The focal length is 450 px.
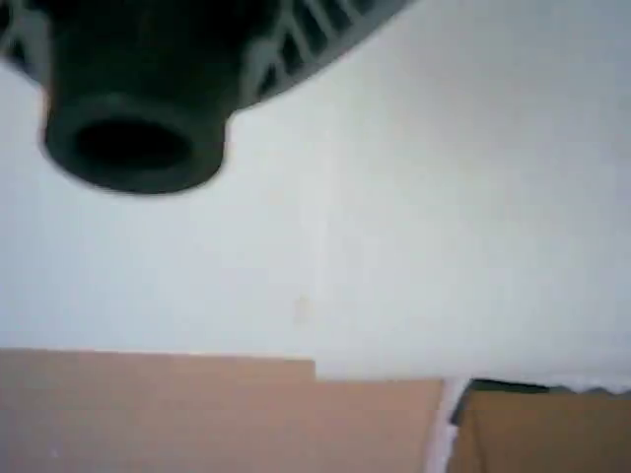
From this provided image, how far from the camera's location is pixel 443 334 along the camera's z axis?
0.298 meters

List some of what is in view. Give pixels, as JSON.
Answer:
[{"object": "black sleeve", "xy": [133, 122]}]
